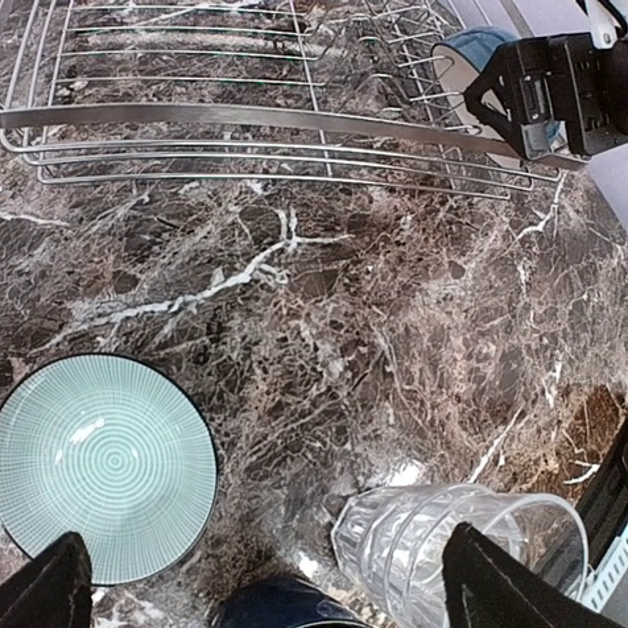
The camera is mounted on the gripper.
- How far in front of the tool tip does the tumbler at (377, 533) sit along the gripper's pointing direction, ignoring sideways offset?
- 0.082 metres
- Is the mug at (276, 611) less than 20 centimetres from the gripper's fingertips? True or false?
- true
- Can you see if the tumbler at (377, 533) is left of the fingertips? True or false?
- false
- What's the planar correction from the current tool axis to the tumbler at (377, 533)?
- right by 0.058 metres, then down by 0.096 metres
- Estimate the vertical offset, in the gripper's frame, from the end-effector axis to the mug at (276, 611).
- down by 0.120 metres
